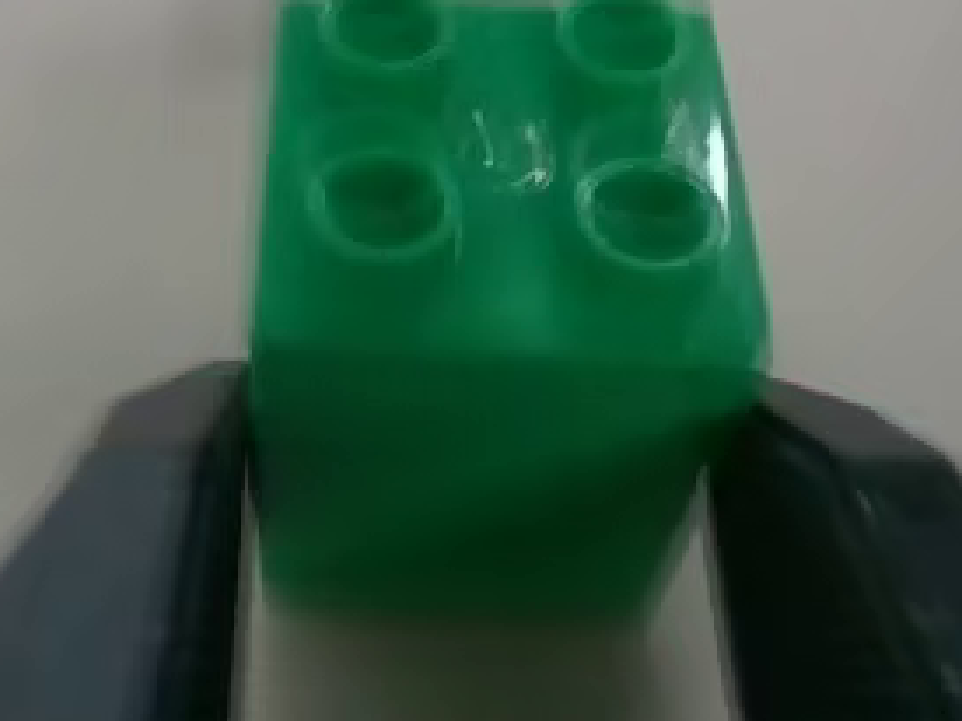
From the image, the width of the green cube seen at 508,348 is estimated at 3.2 cm.
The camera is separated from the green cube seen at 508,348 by 8.6 cm.
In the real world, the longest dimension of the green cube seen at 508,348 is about 4.6 cm.
